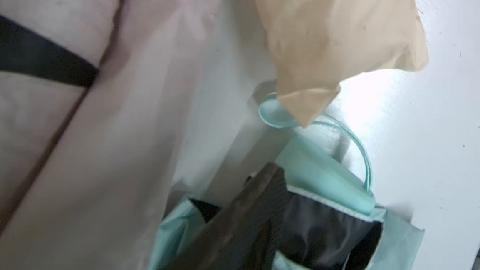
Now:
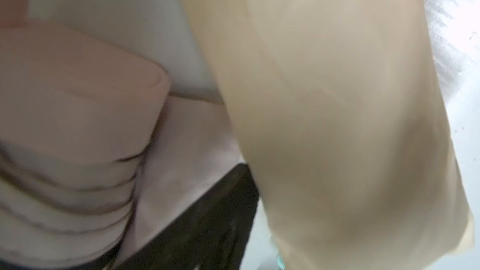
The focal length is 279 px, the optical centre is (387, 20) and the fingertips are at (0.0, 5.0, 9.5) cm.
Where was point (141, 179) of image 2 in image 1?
[127, 1]
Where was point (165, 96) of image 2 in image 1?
out of view
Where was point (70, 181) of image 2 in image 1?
out of view
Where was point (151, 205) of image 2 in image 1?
[132, 29]
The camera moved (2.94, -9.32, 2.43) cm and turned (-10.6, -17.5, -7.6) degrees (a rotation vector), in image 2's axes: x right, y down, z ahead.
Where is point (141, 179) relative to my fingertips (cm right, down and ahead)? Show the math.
Match in image 1: (127, 1)
Lens distortion: small
With the camera's turn undone = (127, 1) rotated by (10.6, 17.5, 7.6) degrees = (255, -68)
Shift in y = -68 − 179 = -247 px
Pixels from centre = -68 − 20 = -88 px
Depth = (focal length × move down − pixels from centre × move ahead) / shift = (279 × (-9.32) − (-88) × 2.43) / (-247) = (-2600.28 − (-213.84)) / (-247) = -2386.44 / (-247) = 9.7 cm
Right of the camera ≈ -8.6 cm
Down from the camera ≈ 5.2 cm
From the fingertips = (right, down, depth) − fingertips = (-8.6, 5.2, 9.7) − (0.0, 5.0, 9.5) = (-8.6, 0.2, 0.2) cm
Between the fingers? no
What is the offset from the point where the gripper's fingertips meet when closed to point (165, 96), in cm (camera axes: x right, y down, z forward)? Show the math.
Match in image 1: out of view, so can't triangulate
Depth by eye ≈ 9.5 cm
Right of the camera ≈ -7.6 cm
Down from the camera ≈ 2.4 cm
From the fingertips = (right, down, depth) − fingertips = (-7.6, 2.4, 9.5) − (0.0, 5.0, 9.5) = (-7.6, -2.6, 0.0) cm
Between the fingers? no
